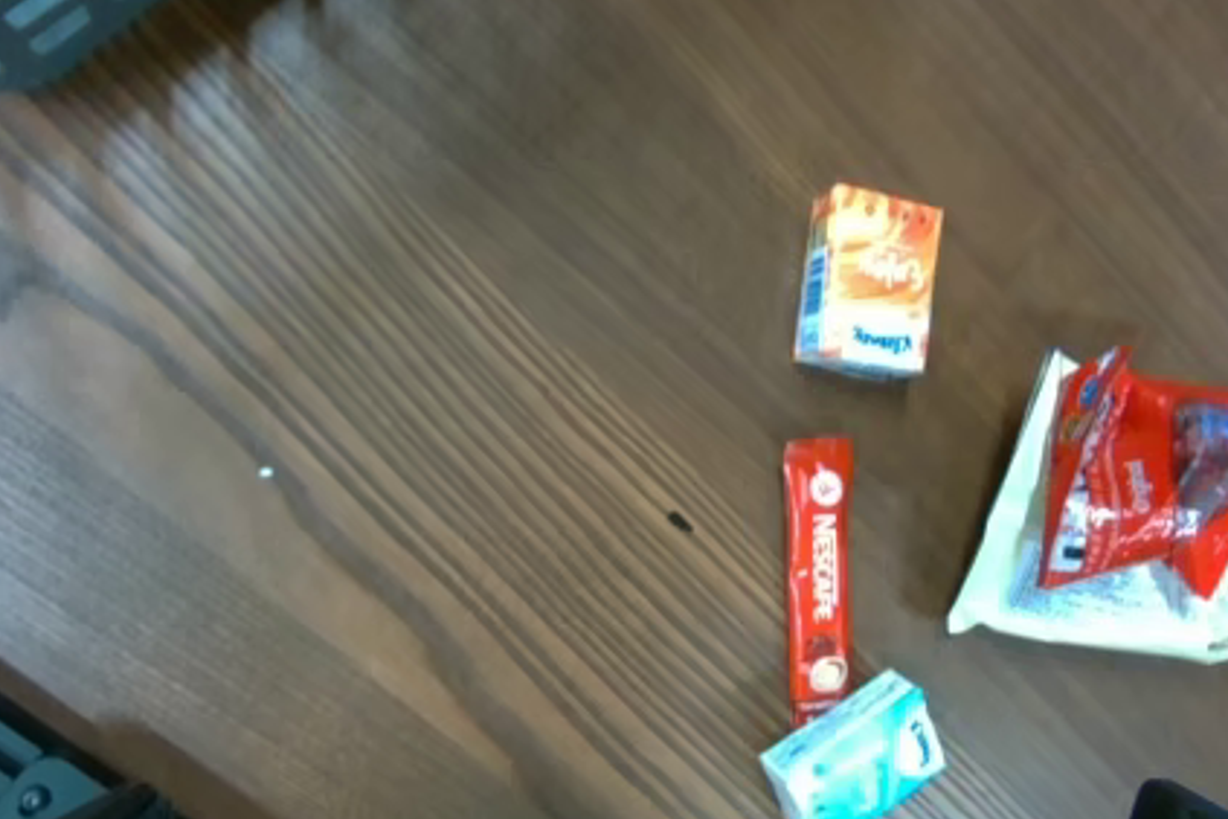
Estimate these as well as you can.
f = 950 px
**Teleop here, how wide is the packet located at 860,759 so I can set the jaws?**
4.8 cm

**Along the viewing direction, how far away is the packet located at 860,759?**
40.0 cm

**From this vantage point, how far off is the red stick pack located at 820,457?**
41.4 cm

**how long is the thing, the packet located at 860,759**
7.5 cm

